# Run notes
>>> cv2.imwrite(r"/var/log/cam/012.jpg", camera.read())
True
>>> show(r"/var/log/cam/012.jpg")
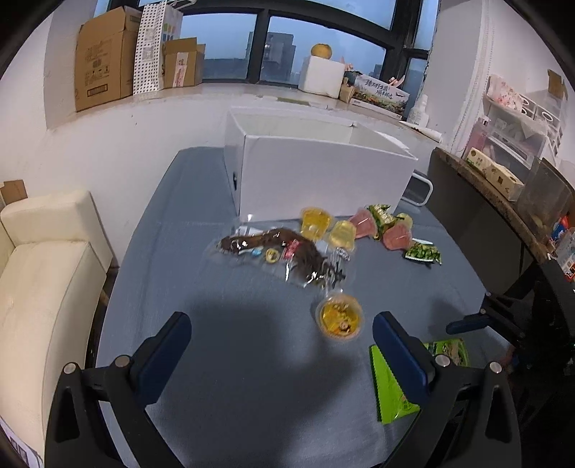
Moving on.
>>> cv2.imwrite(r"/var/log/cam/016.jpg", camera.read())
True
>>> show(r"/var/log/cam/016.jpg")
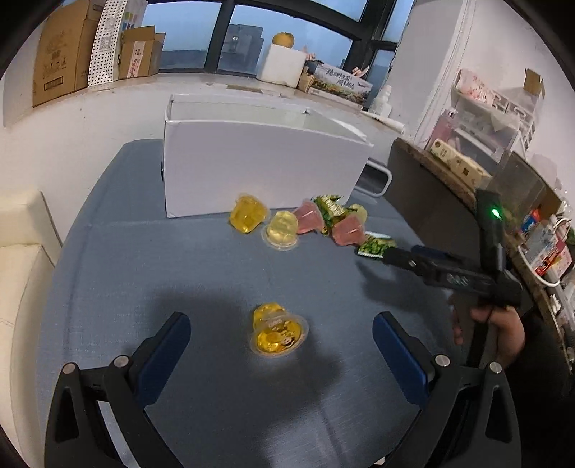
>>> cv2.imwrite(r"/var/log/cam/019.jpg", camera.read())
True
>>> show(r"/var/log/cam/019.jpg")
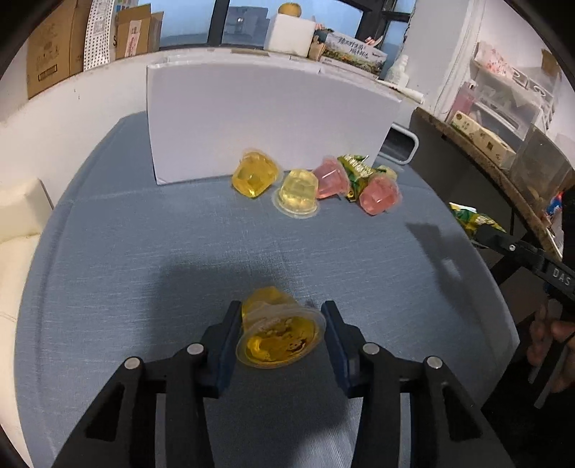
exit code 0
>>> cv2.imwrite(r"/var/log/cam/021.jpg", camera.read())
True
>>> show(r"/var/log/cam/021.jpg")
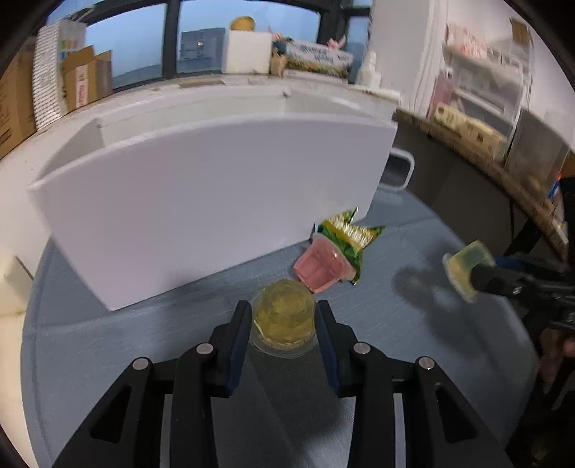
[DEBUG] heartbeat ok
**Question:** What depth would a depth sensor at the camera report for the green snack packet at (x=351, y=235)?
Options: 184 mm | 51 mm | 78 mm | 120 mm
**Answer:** 184 mm

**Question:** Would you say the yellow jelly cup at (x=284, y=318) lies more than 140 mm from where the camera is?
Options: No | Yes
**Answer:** No

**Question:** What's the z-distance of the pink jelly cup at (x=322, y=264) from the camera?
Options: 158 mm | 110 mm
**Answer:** 158 mm

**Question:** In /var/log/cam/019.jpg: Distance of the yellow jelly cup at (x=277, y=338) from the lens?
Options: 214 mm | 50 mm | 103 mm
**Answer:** 103 mm

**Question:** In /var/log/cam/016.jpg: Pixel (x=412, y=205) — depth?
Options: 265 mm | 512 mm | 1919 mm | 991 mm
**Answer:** 991 mm

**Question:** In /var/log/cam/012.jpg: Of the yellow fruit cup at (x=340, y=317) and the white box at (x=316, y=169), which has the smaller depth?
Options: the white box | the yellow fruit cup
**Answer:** the yellow fruit cup

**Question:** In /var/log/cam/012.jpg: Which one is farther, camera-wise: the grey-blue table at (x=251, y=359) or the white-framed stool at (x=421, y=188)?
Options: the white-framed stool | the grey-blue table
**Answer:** the white-framed stool

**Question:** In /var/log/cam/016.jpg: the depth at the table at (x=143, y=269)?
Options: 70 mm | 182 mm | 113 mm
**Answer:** 182 mm

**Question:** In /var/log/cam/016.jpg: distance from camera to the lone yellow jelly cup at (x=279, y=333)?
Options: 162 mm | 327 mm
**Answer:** 162 mm

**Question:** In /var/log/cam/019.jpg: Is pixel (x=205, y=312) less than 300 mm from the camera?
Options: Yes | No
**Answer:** Yes

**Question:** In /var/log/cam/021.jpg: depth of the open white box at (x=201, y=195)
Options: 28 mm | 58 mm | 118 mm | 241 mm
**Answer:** 118 mm

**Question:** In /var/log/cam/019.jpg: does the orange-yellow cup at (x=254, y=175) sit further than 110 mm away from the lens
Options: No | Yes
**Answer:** Yes

